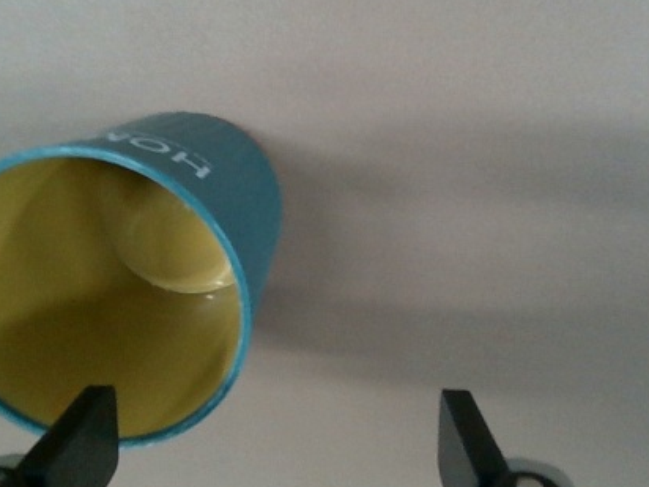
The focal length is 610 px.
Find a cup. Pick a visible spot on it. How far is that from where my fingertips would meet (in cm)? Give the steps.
Where the fingertips would meet: at (283, 407), depth: about 16.4 cm
Cup: at (101, 260), depth: about 23.2 cm
Forward = object depth - fingertip depth = 23.2 - 16.4 = 6.8 cm
Right of the fingertips: about -7.4 cm
Down from the fingertips: about -3.1 cm
Distance = sqrt(forward^2 + right^2 + down^2) = sqrt(6.8^2 + (-7.4)^2 + (-3.1)^2) = 10.5 cm
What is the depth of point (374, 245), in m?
0.242
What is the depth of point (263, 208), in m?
0.204
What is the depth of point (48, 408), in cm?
17.3
